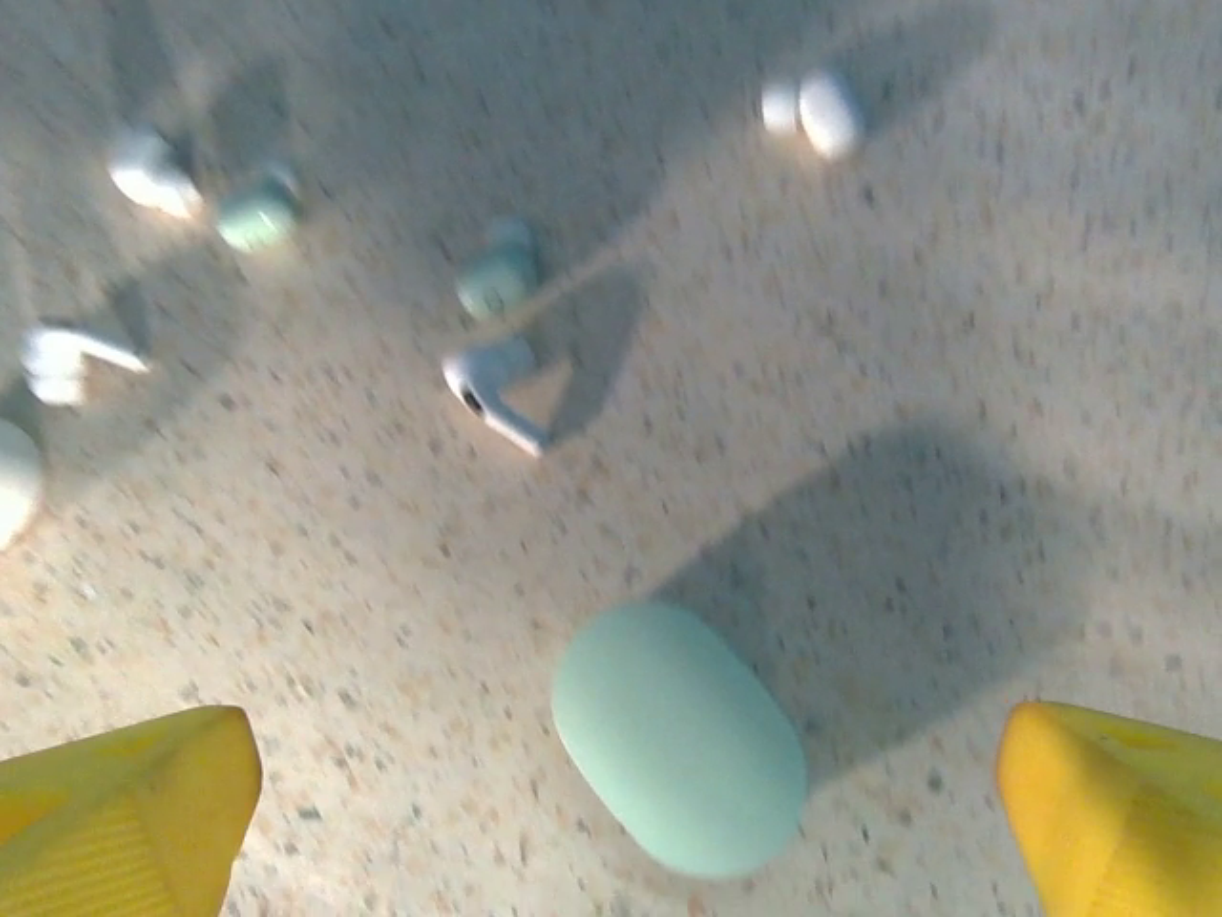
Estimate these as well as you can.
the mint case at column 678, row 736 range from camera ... 17.4 cm
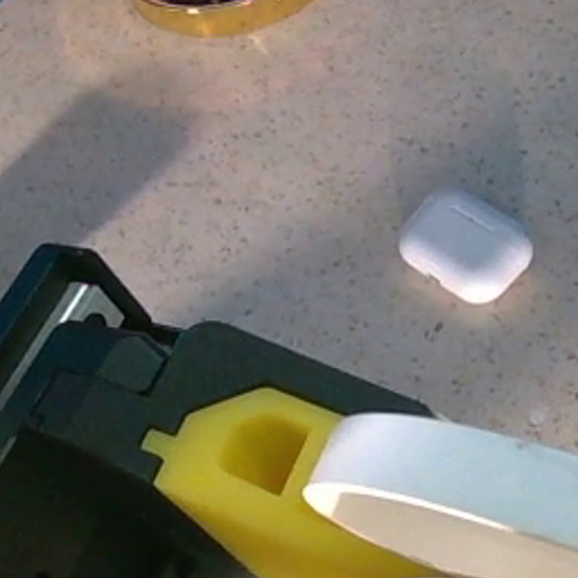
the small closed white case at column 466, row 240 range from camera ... 40.6 cm
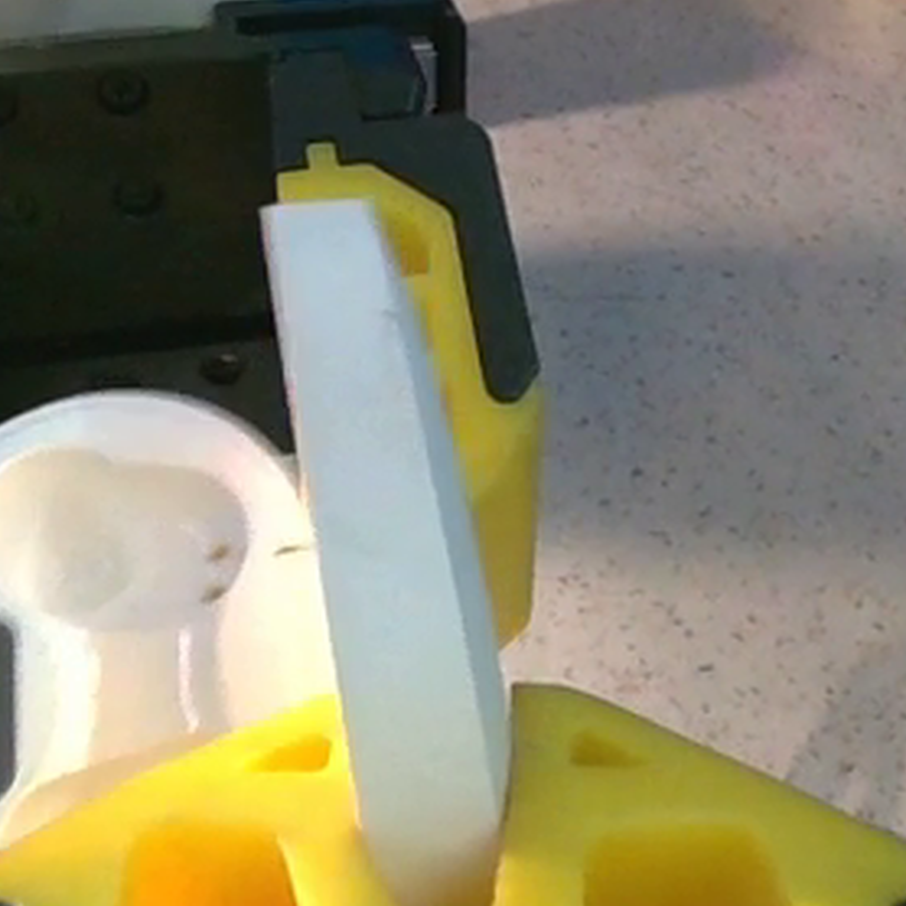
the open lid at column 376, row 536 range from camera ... 8.0 cm
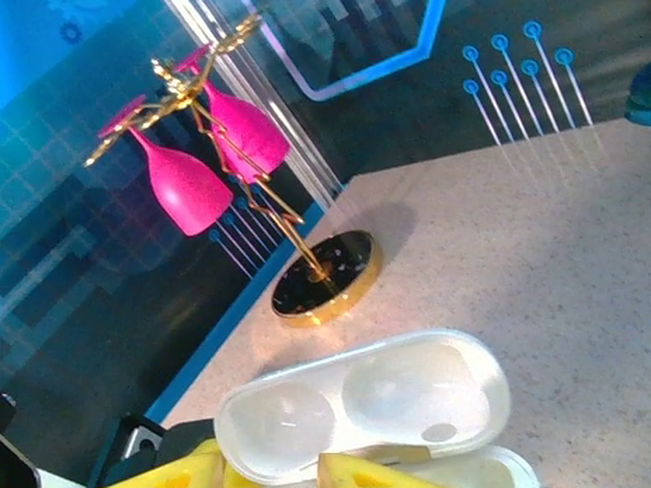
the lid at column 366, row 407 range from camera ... 10.1 cm
